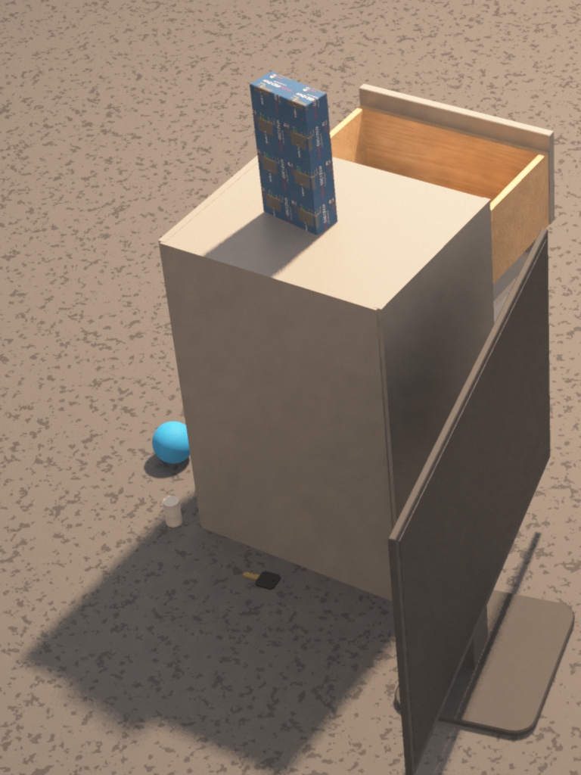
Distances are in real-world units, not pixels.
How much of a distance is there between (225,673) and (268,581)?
6.36 inches

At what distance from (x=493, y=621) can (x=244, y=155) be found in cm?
117.8

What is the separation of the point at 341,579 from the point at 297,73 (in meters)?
1.30

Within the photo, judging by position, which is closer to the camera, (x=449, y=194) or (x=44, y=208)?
(x=449, y=194)

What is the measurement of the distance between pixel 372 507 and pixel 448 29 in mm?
1461

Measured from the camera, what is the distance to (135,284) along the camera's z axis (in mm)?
3150

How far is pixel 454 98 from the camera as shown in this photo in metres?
3.51

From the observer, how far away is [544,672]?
2.43m

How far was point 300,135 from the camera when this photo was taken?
91.94 inches

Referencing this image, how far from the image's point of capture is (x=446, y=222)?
2.41m

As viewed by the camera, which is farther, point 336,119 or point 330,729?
point 336,119

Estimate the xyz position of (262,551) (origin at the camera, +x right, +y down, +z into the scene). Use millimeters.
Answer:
(-36, 209, 2652)

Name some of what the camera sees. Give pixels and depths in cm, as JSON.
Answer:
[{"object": "cylinder", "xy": [172, 511], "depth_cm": 268.7}, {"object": "box", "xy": [294, 152], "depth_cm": 235.9}]

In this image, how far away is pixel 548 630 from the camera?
248.4 centimetres

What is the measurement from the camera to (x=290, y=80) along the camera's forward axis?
2352 mm

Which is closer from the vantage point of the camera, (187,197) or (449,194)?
(449,194)

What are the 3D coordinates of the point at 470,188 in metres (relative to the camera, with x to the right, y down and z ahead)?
(0.233, -0.256, 2.674)

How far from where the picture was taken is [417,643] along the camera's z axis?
7.009ft
